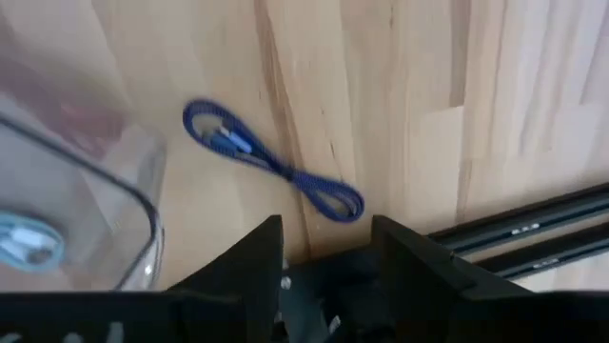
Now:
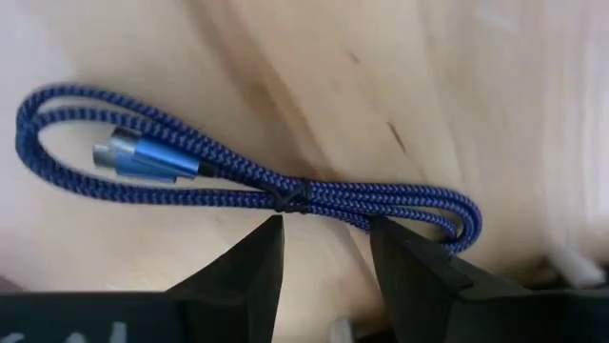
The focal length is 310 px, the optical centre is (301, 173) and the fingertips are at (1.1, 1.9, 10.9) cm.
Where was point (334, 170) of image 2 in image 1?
[302, 159]
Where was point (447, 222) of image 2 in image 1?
[350, 203]
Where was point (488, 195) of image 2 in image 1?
[367, 187]
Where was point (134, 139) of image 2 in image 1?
[230, 130]
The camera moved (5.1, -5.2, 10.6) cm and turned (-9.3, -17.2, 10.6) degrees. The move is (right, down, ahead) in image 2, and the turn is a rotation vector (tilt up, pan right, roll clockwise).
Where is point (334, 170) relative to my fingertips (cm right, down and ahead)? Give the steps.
Same point in image 1: (302, 159)
Lens distortion: small
Corrected for the turn = (302, 159) rotated by (9.3, 17.2, -10.6) degrees = (391, 97)
Parallax in y = 97 - 170 = -73 px
Pixels from centre = 97 - 173 = -76 px
Depth = (focal length * move down - pixels from centre * move ahead) / parallax = (310 * (-5.2) - (-76) * 10.6) / (-73) = (-1612 - (-805.6)) / (-73) = -806.4 / (-73) = 11.0 cm
Right of the camera = (x - centre x) * depth / focal length = (334 - 301) * 11.0 / 310 = 1.2 cm
Down from the camera = (y - centre y) * depth / focal length = (170 - 173) * 11.0 / 310 = -0.1 cm
From the fingertips = (right, down, depth) - fingertips = (1.2, -0.1, 11.0) - (1.1, 1.9, 10.9) = (0.1, -2.0, 0.1) cm
Between the fingers? maybe
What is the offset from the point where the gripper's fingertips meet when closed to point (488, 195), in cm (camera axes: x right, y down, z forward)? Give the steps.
Same point in image 1: (367, 187)
Lens distortion: small
Corrected for the turn = (367, 187) rotated by (9.3, 17.2, -10.6) degrees = (472, 111)
Parallax in y = 111 - 195 = -84 px
Pixels from centre = 111 - 173 = -62 px
Depth = (focal length * move down - pixels from centre * move ahead) / parallax = (310 * (-5.2) - (-62) * 10.6) / (-84) = (-1612 - (-657.2)) / (-84) = -954.8 / (-84) = 11.4 cm
Right of the camera = (x - centre x) * depth / focal length = (488 - 301) * 11.4 / 310 = 6.9 cm
Down from the camera = (y - centre y) * depth / focal length = (195 - 173) * 11.4 / 310 = 0.8 cm
From the fingertips = (right, down, depth) - fingertips = (6.9, 0.8, 11.4) - (1.1, 1.9, 10.9) = (5.8, -1.1, 0.5) cm
Between the fingers? no
